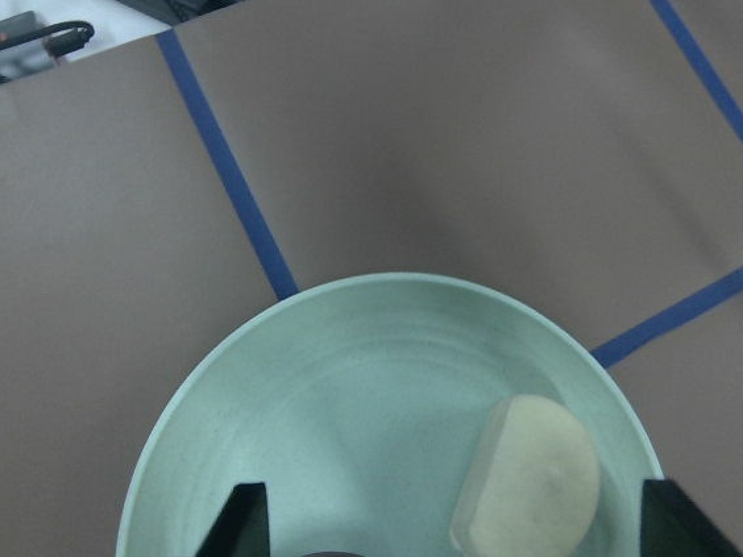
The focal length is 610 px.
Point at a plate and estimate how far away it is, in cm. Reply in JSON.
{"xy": [351, 398], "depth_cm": 25.1}
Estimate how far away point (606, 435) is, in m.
0.242
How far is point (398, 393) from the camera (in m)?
0.254
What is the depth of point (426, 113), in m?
0.301
